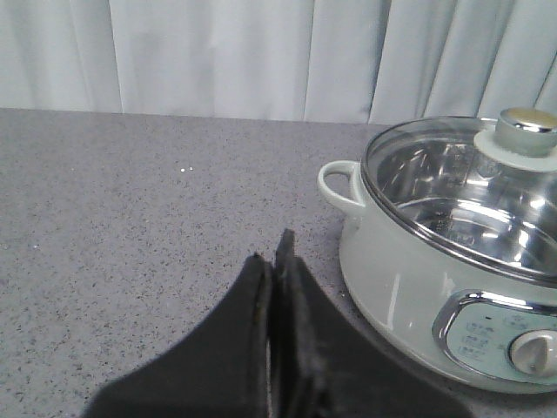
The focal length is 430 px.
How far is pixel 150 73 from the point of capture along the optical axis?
70.9 cm

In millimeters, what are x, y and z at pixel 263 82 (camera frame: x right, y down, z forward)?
(-27, -182, 725)

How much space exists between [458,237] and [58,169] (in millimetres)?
517

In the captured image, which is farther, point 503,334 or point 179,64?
point 179,64

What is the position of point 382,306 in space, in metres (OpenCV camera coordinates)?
(0.083, 0.093, 0.343)

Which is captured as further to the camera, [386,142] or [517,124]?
[386,142]

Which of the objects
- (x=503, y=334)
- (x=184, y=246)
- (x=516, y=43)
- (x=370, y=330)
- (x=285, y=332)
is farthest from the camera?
(x=516, y=43)

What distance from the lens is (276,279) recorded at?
11.7cm

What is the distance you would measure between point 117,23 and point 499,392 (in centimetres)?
67.0

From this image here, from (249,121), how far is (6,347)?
0.502m

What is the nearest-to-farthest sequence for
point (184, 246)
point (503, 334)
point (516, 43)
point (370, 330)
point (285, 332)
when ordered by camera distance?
point (285, 332)
point (503, 334)
point (370, 330)
point (184, 246)
point (516, 43)

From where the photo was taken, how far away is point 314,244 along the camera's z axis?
48.6cm

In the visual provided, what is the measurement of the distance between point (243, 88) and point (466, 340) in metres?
0.551

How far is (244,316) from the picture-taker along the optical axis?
8.5 centimetres

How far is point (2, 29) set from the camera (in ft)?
2.171

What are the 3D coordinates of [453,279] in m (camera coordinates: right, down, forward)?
(0.117, 0.060, 0.287)

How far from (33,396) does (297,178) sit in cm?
38.8

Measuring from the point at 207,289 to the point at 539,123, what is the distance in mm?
320

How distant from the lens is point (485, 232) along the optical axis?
0.443 meters

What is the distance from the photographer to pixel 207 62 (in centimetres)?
70.4

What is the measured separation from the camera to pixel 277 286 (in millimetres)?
115

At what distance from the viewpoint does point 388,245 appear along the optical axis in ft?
1.055
